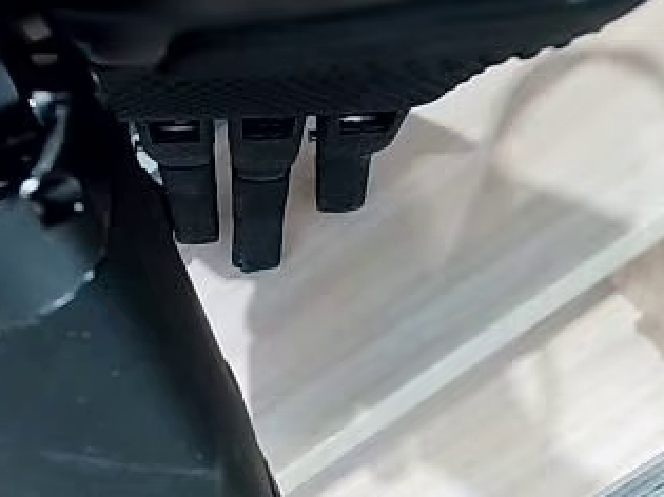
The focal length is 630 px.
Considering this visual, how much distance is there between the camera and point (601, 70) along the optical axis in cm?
18.3

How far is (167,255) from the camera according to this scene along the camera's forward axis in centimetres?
7.5

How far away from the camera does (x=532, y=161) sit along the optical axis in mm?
177

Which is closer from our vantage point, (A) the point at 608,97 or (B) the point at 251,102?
(B) the point at 251,102

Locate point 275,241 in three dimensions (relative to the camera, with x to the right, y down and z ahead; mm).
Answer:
(-15, -2, 161)

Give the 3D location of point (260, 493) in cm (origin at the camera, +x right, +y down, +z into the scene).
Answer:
(-1.1, 3.7, 9.4)

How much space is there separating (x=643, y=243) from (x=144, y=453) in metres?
0.14

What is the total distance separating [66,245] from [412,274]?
12.2cm

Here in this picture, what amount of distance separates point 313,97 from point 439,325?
0.10 m

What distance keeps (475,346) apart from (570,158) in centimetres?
5.3

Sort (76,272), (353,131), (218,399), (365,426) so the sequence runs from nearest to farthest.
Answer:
(76,272), (218,399), (353,131), (365,426)

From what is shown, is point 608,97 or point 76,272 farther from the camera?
point 608,97

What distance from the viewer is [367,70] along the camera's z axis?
0.07m

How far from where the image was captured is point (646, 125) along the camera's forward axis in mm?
174

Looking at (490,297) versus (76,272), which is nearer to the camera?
(76,272)

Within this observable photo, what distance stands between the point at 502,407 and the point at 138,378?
45.0 cm

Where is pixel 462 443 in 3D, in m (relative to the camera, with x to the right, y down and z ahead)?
(0.092, 0.142, 0.485)

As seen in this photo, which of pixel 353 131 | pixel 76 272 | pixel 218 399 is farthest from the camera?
pixel 353 131

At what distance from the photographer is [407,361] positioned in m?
0.17

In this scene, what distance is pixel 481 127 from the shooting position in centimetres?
18.5

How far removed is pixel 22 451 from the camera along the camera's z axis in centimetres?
7.0

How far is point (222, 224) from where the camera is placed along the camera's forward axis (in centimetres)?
19.1

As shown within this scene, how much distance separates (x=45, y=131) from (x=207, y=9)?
21 mm
